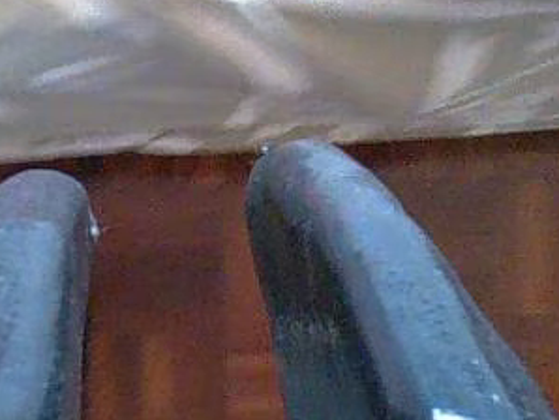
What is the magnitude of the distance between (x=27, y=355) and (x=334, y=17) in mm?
280

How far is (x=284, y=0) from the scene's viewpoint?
0.307m

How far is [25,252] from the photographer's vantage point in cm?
6.7

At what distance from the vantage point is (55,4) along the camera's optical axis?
28.6cm

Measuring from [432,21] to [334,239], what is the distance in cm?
28.1

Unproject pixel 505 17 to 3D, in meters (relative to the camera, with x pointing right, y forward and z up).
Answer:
(0.093, 0.343, 0.080)

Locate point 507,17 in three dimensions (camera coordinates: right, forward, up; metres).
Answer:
(0.094, 0.343, 0.080)

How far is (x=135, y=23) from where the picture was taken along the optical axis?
30.2 centimetres

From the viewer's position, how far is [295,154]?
8.9 centimetres

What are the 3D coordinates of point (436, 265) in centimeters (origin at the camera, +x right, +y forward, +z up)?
(1.4, 7.2, -0.5)

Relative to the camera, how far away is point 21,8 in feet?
0.929

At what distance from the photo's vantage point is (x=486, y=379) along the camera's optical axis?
6.4cm

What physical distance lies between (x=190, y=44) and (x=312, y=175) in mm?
246

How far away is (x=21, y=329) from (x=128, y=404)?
30.96 inches

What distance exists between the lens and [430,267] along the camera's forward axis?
71 millimetres

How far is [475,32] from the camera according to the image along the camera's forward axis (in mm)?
351
